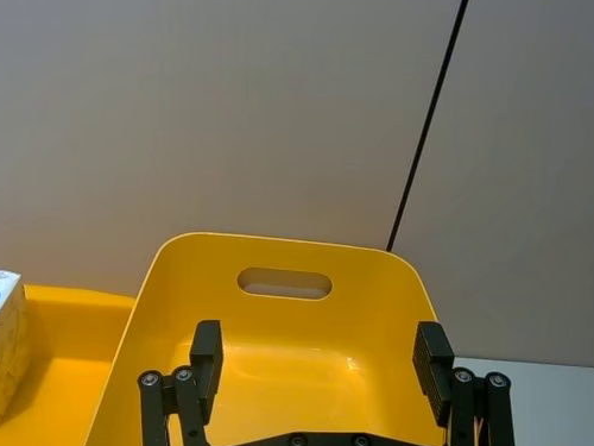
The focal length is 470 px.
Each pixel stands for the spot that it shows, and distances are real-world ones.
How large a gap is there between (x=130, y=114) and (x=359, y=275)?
217 millimetres

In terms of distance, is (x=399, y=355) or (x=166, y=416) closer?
(x=166, y=416)

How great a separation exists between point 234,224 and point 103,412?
0.170 metres

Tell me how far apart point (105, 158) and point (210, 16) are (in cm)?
12.7

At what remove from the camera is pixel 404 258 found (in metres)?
0.390

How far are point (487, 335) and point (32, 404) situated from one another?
0.399 meters

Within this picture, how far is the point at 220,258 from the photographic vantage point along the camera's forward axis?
1.245 ft

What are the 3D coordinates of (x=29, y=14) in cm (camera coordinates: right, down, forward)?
(-16.2, -12.5, 28.2)

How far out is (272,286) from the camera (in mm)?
404

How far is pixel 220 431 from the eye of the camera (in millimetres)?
361

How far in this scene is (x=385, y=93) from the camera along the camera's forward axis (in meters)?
0.312

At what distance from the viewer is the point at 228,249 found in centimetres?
37.6

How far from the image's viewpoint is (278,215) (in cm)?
36.5

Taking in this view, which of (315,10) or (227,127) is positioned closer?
(315,10)

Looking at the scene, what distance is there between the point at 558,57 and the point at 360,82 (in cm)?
12.6

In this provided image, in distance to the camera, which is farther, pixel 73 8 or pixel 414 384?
pixel 414 384

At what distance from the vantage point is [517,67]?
0.994 feet

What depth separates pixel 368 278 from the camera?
0.393m

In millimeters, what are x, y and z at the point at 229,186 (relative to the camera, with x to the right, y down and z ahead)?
(-50, -27, 350)

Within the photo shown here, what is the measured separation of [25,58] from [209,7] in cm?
12.3

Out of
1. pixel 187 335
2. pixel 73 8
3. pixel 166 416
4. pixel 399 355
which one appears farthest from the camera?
pixel 187 335

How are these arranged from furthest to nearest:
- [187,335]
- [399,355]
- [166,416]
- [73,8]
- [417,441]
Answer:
1. [187,335]
2. [399,355]
3. [417,441]
4. [73,8]
5. [166,416]

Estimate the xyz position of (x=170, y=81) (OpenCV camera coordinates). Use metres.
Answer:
(-0.082, -0.092, 0.305)
